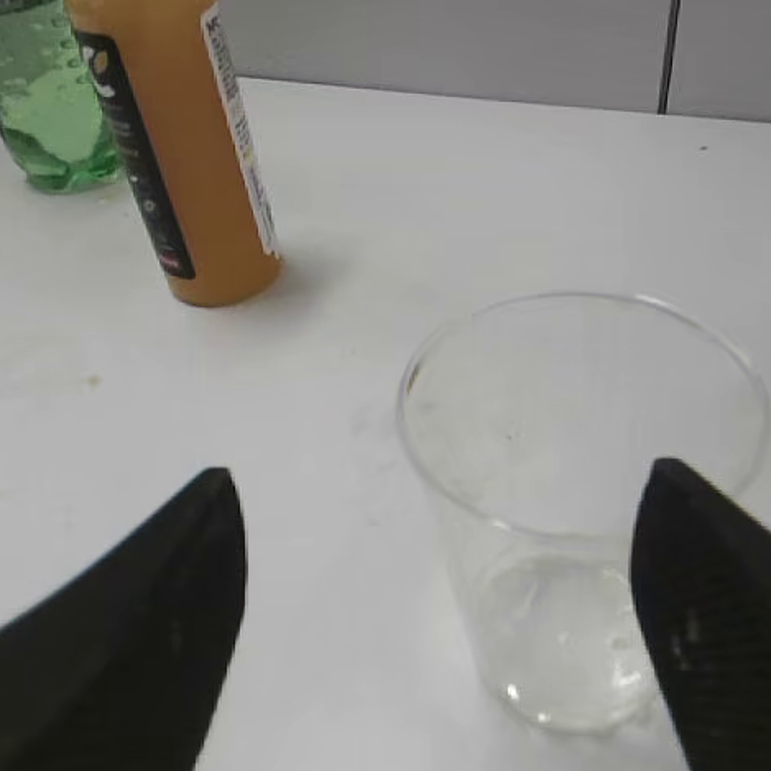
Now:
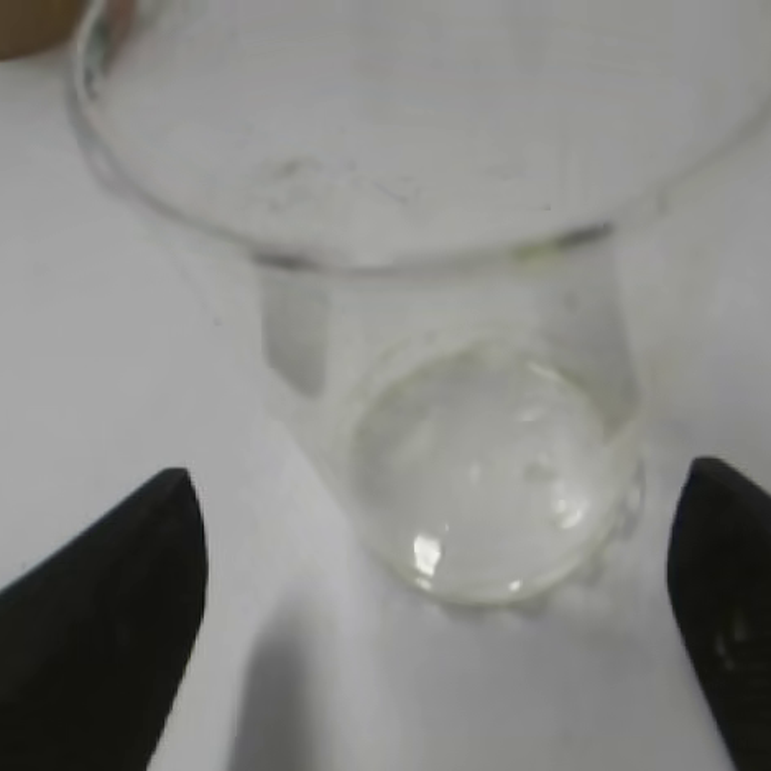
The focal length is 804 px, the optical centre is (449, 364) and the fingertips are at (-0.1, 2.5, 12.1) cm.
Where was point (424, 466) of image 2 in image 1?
[529, 627]
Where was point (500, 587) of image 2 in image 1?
[578, 719]
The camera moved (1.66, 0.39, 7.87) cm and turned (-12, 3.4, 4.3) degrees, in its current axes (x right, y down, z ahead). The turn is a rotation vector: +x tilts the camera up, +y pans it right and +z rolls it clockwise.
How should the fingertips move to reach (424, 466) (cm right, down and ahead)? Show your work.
In image 1: (529, 627)
Lens distortion: small
With the camera's turn undone = (529, 627) rotated by (12, -3.4, -4.3) degrees = (491, 445)
Shift in x = 491 - 424 = 67 px
Pixels from centre = 491 - 449 = 42 px
Depth = (focal length × move right - pixels from centre × move ahead) / shift = (804 × 1.66 - 42 × 7.87) / 67 = (1334.64 - 330.54) / 67 = 1004.1 / 67 = 15.0 cm
Right of the camera = (x - centre x) × depth / focal length = (424 - 449) × 15.0 / 804 = -0.5 cm
Down from the camera = (y - centre y) × depth / focal length = (466 - 364) × 15.0 / 804 = 1.9 cm
From the fingertips = (right, down, depth) - fingertips = (-0.5, 1.9, 15.0) - (-0.1, 2.5, 12.1) = (-0.4, -0.6, 2.9) cm
Between the fingers? no
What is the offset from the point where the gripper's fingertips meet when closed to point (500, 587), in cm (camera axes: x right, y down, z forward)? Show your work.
In image 1: (578, 719)
Lens distortion: small
With the camera's turn undone = (578, 719) rotated by (12, -3.4, -4.3) degrees = (541, 522)
Shift in y = 522 - 587 = -65 px
Pixels from centre = 522 - 364 = 158 px
Depth = (focal length × move down - pixels from centre × move ahead) / shift = (804 × 0.39 - 158 × 7.87) / (-65) = (313.56 - 1243.46) / (-65) = -929.9 / (-65) = 14.3 cm
Right of the camera = (x - centre x) × depth / focal length = (500 - 449) × 14.3 / 804 = 0.9 cm
Down from the camera = (y - centre y) × depth / focal length = (587 - 364) × 14.3 / 804 = 4.0 cm
From the fingertips = (right, down, depth) - fingertips = (0.9, 4.0, 14.3) - (-0.1, 2.5, 12.1) = (1.0, 1.5, 2.2) cm
Between the fingers? no
